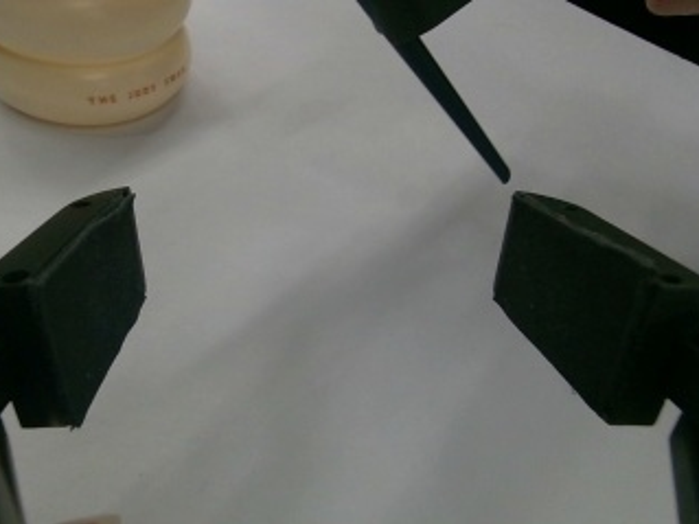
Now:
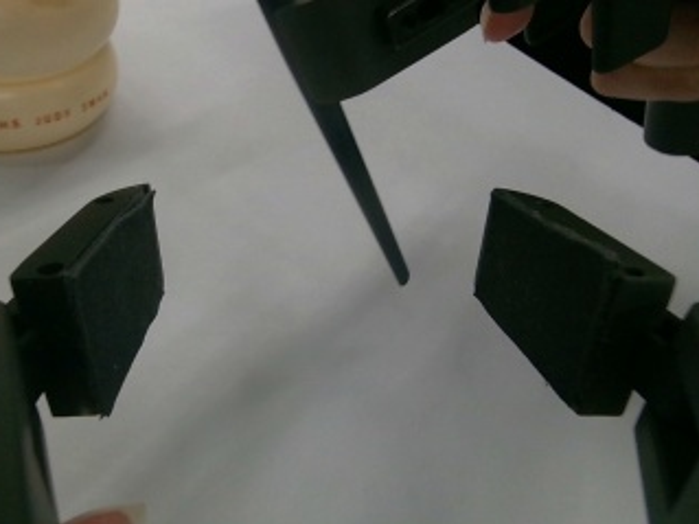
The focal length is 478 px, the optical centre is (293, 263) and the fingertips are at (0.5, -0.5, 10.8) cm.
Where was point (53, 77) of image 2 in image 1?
[141, 56]
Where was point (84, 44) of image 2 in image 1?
[166, 25]
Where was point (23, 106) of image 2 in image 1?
[115, 84]
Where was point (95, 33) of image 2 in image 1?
[175, 15]
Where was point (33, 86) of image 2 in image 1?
[125, 65]
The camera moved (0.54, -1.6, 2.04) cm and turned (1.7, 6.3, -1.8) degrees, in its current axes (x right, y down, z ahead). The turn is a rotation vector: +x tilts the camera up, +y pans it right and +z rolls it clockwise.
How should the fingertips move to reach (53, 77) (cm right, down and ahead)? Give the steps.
Same point in image 1: (141, 56)
Lens distortion: small
With the camera's turn undone = (141, 56) rotated by (-1.7, -6.3, 1.8) degrees = (90, 59)
Disparity in x = 90 - 53 = 37 px
Pixels from centre = 90 - 293 = -203 px
Depth = (focal length · move right - pixels from centre · move ahead) / disparity = (478 · 0.54 - (-203) · 2.04) / 37 = (258.12 - (-414.12)) / 37 = 672.24 / 37 = 18.2 cm
Right of the camera ≈ -9.3 cm
Down from the camera ≈ -7.2 cm
Offset = (right, down, depth) - fingertips = (-9.3, -7.2, 18.2) - (0.5, -0.5, 10.8) = (-9.8, -6.7, 7.4) cm
Would closing now pinch that exact spot? no
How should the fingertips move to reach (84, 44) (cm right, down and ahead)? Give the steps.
Same point in image 1: (166, 25)
Lens distortion: small
With the camera's turn undone = (166, 25) rotated by (-1.7, -6.3, 1.8) degrees = (118, 30)
Disparity in x = 118 - 84 = 34 px
Pixels from centre = 118 - 293 = -175 px
Depth = (focal length · move right - pixels from centre · move ahead) / disparity = (478 · 0.54 - (-175) · 2.04) / 34 = (258.12 - (-357)) / 34 = 615.12 / 34 = 18.1 cm
Right of the camera = (x - centre x) · depth / focal length = (84 - 293) · 18.1 / 478 = -7.9 cm
Down from the camera = (y - centre y) · depth / focal length = (44 - 263) · 18.1 / 478 = -8.3 cm
Offset = (right, down, depth) - fingertips = (-7.9, -8.3, 18.1) - (0.5, -0.5, 10.8) = (-8.4, -7.8, 7.3) cm
Would closing now pinch that exact spot? no
